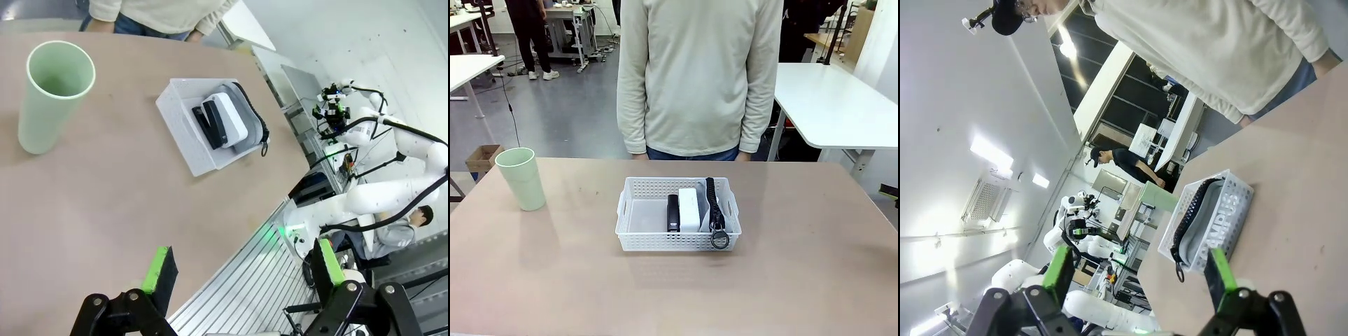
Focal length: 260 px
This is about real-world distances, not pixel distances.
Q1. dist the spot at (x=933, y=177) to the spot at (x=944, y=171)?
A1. roughly 18 cm

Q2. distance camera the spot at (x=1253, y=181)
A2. It's 55 cm away.

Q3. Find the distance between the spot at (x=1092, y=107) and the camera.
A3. 527 cm.

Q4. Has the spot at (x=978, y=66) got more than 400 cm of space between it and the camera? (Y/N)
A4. N

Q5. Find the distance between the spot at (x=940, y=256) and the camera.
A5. Roughly 278 cm from the viewpoint.

